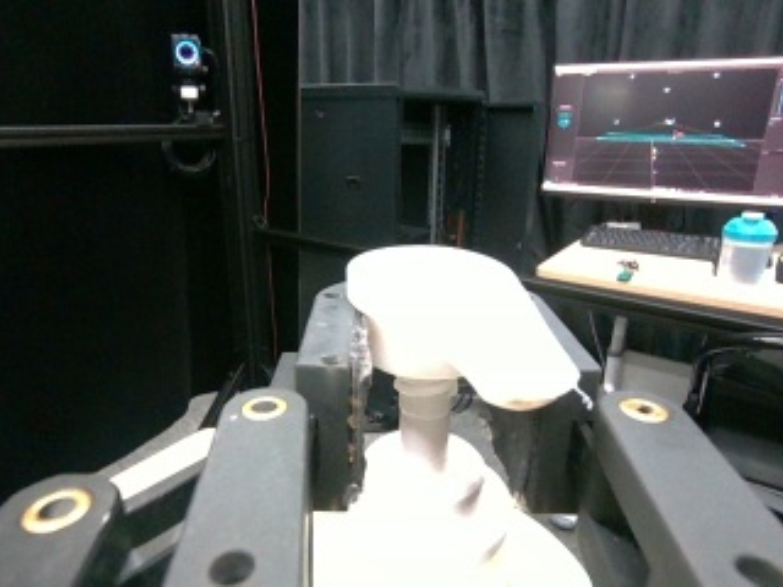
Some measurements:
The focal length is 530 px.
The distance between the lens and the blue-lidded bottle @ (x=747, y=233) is 101.2 cm.
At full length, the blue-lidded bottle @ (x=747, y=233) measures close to 13.5 cm.
